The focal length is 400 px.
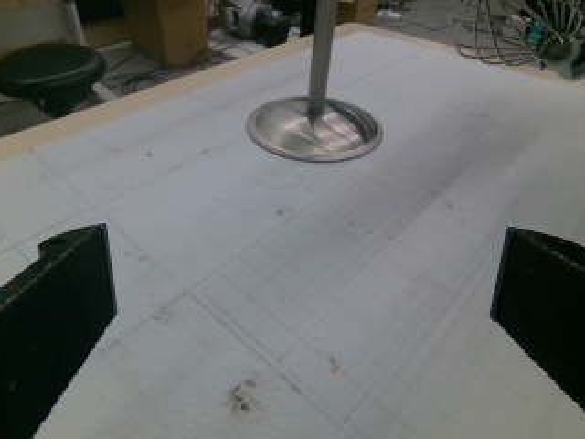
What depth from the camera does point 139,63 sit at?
2267 mm

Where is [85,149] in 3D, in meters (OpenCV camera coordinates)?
(-0.212, -0.072, 0.389)

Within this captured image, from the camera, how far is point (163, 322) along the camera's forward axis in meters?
0.245

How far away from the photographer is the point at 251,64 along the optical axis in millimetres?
586

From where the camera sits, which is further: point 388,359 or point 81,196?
point 81,196

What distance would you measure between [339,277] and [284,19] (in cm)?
236.9

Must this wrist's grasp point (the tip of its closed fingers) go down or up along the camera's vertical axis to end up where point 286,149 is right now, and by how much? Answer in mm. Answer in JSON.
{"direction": "up", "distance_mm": 79}

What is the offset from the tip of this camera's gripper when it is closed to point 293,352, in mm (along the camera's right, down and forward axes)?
(-1, 72, 123)

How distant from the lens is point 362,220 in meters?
0.333

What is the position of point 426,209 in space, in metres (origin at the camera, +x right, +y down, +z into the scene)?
(0.114, -0.009, 0.349)

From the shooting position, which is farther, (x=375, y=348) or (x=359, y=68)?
(x=359, y=68)

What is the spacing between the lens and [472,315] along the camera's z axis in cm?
26.7

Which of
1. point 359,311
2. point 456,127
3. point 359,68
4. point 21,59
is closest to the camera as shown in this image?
point 359,311

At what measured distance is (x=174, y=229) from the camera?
12.17 inches

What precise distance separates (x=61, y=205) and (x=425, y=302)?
0.971ft

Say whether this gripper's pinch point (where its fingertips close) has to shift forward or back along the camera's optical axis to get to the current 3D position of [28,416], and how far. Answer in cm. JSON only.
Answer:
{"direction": "back", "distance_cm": 5.7}

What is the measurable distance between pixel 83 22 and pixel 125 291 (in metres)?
2.716

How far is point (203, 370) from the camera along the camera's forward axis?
8.82 inches

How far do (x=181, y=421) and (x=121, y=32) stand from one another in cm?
287.0

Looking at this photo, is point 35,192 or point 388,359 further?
point 35,192

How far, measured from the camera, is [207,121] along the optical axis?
1.465 feet

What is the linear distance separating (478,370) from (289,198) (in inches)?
7.45

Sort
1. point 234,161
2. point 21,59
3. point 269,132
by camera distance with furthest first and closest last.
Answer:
point 21,59 > point 269,132 > point 234,161

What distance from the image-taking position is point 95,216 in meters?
0.315

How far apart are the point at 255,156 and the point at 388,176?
13.1cm

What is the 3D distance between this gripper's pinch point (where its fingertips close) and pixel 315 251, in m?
0.190

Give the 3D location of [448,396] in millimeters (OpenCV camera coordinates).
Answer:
(86, 97, 225)
